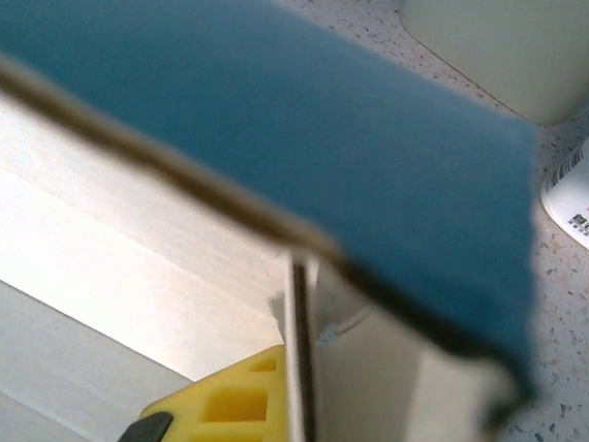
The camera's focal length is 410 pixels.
Operator: Pixel (x=45, y=23) is it farther from camera than pixel (x=6, y=149)? (yes/no)
Robot: yes
Operator: which is deeper pixel (x=242, y=325) or pixel (x=469, y=251)
Robot: pixel (x=469, y=251)
Operator: What depth would a depth sensor at the camera report for pixel (x=443, y=40) in centimeters? A rough figure will do.
Robot: 22 cm
Operator: Which is further off, pixel (x=111, y=35) or pixel (x=335, y=18)?
Robot: pixel (x=335, y=18)
Operator: what is distance between pixel (x=6, y=149) and pixel (x=111, y=35)
Give it in centimeters. A rough figure will do.
Robot: 8 cm
